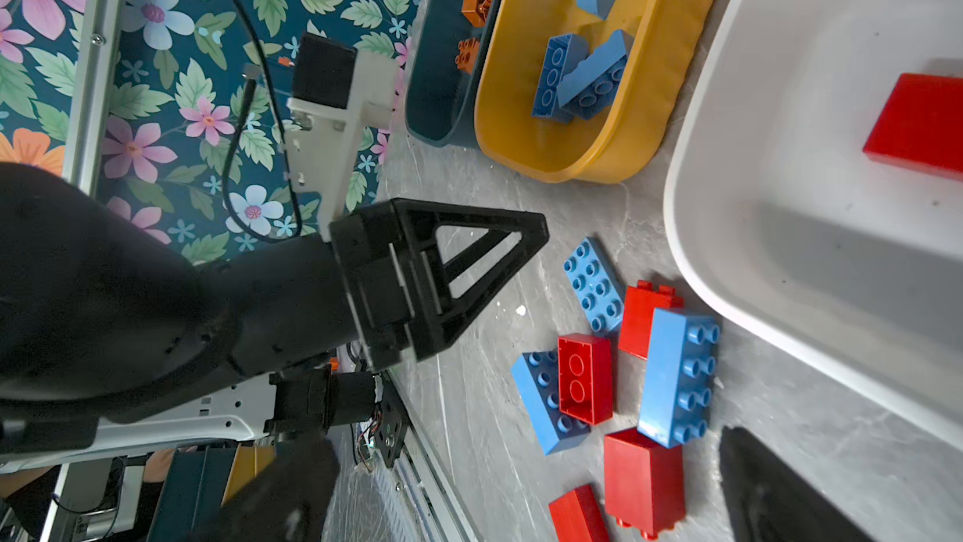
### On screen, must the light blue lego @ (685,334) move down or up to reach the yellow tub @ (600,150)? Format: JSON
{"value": "up"}

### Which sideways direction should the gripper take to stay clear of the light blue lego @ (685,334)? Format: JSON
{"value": "left"}

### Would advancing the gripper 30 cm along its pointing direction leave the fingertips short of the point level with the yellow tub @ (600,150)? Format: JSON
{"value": false}

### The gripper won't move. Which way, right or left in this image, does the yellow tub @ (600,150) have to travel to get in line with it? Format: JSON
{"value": "left"}

